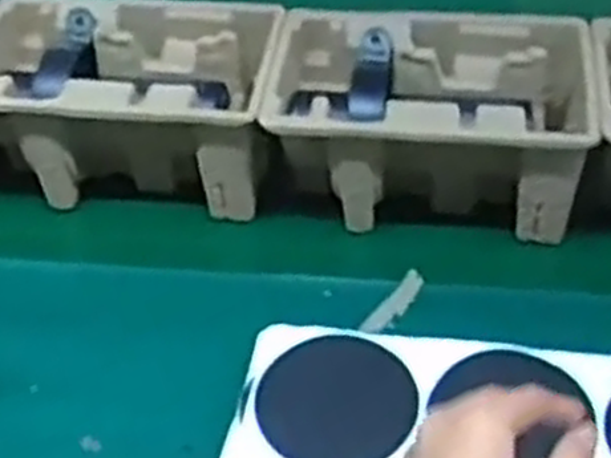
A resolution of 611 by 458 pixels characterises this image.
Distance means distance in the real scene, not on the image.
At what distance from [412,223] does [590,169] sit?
0.147 m

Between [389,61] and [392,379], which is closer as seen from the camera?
[392,379]

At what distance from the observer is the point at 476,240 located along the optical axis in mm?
773

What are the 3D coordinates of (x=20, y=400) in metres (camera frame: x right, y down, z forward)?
(-0.179, 0.108, 0.660)

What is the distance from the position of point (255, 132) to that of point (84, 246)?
186mm

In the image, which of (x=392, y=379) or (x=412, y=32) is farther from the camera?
(x=412, y=32)

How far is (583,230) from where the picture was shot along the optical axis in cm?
74.5

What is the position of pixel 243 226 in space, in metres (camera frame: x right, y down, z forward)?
(-0.046, -0.002, 0.783)

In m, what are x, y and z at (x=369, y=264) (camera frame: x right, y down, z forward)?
(0.048, 0.026, 0.768)

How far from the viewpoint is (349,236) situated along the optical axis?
0.769 m

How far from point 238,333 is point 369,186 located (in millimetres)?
139

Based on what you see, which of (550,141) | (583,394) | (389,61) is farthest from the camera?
(389,61)

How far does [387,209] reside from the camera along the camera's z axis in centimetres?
80.4

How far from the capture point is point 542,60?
2.429 feet

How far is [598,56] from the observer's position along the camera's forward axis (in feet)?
2.373

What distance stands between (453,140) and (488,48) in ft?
0.394

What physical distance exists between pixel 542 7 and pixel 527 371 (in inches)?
27.53

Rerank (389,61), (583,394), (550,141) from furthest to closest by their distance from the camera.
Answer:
(389,61)
(550,141)
(583,394)

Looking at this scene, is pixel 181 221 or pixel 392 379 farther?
pixel 181 221

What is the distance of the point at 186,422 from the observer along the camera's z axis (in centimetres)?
63.3

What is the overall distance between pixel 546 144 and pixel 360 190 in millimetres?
136

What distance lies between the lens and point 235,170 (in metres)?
0.743

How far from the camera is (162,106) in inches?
28.20
